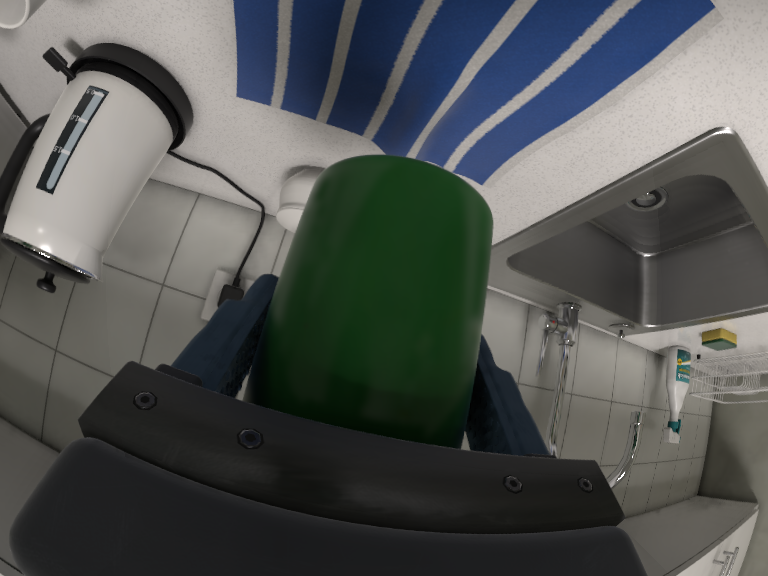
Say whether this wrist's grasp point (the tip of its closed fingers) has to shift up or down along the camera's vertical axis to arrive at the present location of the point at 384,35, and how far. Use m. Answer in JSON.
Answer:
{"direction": "up", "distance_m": 0.197}

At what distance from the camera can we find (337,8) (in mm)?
192

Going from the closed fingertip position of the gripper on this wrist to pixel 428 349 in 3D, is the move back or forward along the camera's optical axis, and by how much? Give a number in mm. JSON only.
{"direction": "back", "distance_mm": 58}

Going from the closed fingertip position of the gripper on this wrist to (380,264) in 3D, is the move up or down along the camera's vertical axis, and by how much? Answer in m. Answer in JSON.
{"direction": "up", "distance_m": 0.022}

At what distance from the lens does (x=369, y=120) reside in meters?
0.307

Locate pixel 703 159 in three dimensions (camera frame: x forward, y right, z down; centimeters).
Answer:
(20.8, 28.4, -11.4)

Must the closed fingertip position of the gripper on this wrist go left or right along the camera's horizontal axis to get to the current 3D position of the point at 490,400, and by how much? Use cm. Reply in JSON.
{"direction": "right", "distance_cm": 4.1}

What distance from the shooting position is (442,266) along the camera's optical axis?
10.1cm

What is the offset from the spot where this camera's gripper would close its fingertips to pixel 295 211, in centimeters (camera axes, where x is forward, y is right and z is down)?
(22.6, -9.2, -10.0)

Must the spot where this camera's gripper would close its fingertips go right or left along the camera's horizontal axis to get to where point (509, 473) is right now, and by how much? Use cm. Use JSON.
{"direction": "right", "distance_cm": 3.2}

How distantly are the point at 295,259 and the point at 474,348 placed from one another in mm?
64

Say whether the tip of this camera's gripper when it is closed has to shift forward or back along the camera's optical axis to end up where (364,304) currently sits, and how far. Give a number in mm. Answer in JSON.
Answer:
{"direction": "back", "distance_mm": 58}

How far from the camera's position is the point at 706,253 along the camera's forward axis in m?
0.528

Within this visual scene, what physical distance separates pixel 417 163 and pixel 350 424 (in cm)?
8.0

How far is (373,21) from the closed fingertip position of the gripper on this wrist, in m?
0.208

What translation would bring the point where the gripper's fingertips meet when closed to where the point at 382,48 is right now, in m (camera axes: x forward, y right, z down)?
(0.071, 0.005, -0.194)

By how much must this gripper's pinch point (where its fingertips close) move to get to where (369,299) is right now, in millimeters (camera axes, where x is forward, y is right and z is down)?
(-58, 2, -12)

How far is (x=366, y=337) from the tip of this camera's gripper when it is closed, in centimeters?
6.1

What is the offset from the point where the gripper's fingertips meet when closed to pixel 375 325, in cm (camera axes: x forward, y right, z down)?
(-6.0, 0.4, -0.5)

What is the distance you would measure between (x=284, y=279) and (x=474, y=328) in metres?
0.063
